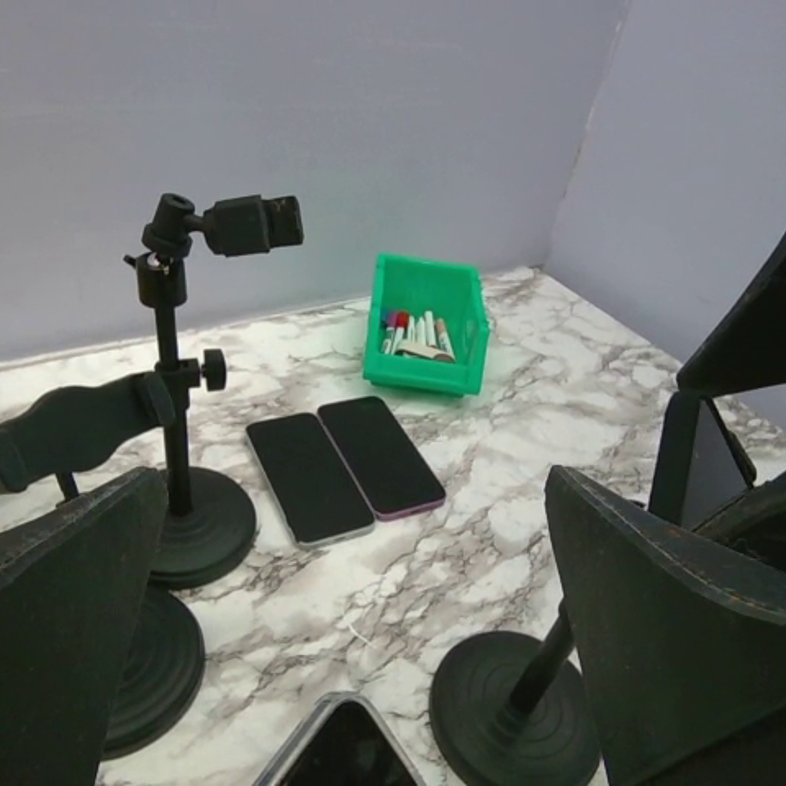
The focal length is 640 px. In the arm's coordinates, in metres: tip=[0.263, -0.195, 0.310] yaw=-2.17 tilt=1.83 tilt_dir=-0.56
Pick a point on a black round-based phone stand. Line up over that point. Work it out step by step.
Black round-based phone stand: at (161, 678)
Where the gripper would land: (312, 750)
Gap right in the picture ≈ -0.089 m
Gap up in the picture ≈ 0.107 m
Picture right, in the arm's axes = (cos(yaw), sin(yaw)) = (cos(-2.17), sin(-2.17)) = (-0.564, -0.826)
Picture up, in the arm's axes = (-sin(yaw), cos(yaw)) = (0.826, -0.564)
Move = gap right × picture right + gap up × picture up = -0.089 × (-0.564, -0.826) + 0.107 × (0.826, -0.564) = (0.139, 0.013) m
Goal = tip + move = (0.263, -0.195) + (0.139, 0.013) = (0.402, -0.182) m
Distance to move = √(0.139² + 0.013²) = 0.140 m
Lined up before moving (within 0.02 m)? 0.140 ≥ 0.02, so no
